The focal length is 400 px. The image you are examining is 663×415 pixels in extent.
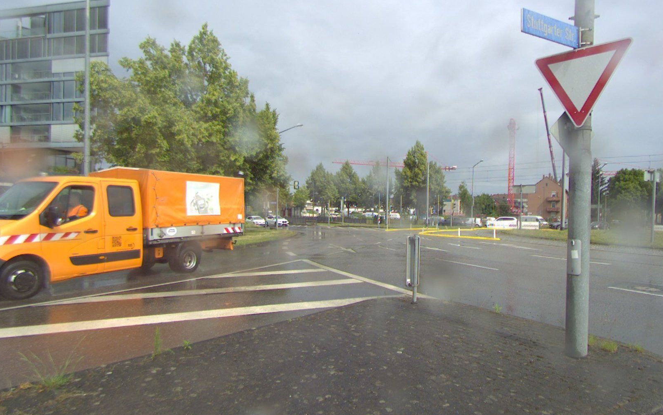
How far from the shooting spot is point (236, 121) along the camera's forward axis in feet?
89.0

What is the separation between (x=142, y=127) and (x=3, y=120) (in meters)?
60.4

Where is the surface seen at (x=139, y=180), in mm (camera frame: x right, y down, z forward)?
(-4370, -596, 9388)

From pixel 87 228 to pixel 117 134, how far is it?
10751 mm

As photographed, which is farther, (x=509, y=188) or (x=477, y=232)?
(x=509, y=188)

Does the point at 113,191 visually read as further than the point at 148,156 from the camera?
No

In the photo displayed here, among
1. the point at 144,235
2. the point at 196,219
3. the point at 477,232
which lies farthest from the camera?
the point at 477,232

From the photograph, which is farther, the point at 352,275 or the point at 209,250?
the point at 209,250

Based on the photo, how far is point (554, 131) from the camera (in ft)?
13.1

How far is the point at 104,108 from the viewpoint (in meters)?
18.2

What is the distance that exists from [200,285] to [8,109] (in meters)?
67.2

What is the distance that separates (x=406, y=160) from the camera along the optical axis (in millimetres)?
75292

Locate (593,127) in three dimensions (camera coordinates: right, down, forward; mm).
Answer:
(2497, -734, 3808)

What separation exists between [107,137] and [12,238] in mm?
11778

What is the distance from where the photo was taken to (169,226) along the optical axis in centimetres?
991

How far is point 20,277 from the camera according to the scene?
288 inches

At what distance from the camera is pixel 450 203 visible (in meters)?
53.1

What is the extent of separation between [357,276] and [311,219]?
167 ft

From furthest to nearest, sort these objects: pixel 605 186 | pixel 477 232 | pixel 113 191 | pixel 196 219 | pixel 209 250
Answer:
pixel 477 232, pixel 209 250, pixel 196 219, pixel 113 191, pixel 605 186

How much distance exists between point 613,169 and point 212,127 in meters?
22.5

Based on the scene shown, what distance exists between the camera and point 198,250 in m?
10.7

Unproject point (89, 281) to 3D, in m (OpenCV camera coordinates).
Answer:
(-4.71, 1.40, 8.01)

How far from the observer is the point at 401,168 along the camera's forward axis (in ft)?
238
